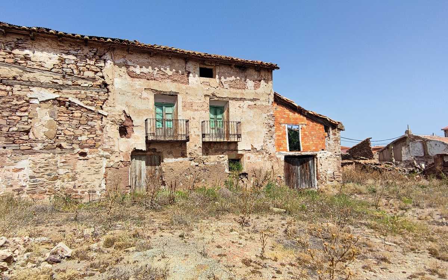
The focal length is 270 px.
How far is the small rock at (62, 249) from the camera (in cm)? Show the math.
Edge pixels: (51, 249), (71, 255)
True size ≈ 35.6 cm
Size in pixels = √((71 − 51)² + (255 − 249)²) = 21 px
Depth = focal length × true size ÷ size in pixels = 270 × 35.6 ÷ 21 = 457.7 cm
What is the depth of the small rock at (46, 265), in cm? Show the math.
Edge pixels: (39, 266), (52, 266)
True size ≈ 20.8 cm
Size in pixels = 52 − 39 = 13 px
Depth = focal length × true size ÷ size in pixels = 270 × 20.8 ÷ 13 = 432.0 cm
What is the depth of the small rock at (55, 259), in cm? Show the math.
Edge pixels: (47, 257), (61, 260)
True size ≈ 24.6 cm
Size in pixels = √((61 − 47)² + (260 − 257)²) = 14 px
Depth = focal length × true size ÷ size in pixels = 270 × 24.6 ÷ 14 = 474.4 cm
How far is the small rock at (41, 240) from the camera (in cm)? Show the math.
Edge pixels: (33, 240), (49, 239)
True size ≈ 31.4 cm
Size in pixels = √((49 − 33)² + (240 − 239)²) = 16 px
Depth = focal length × true size ÷ size in pixels = 270 × 31.4 ÷ 16 = 529.9 cm
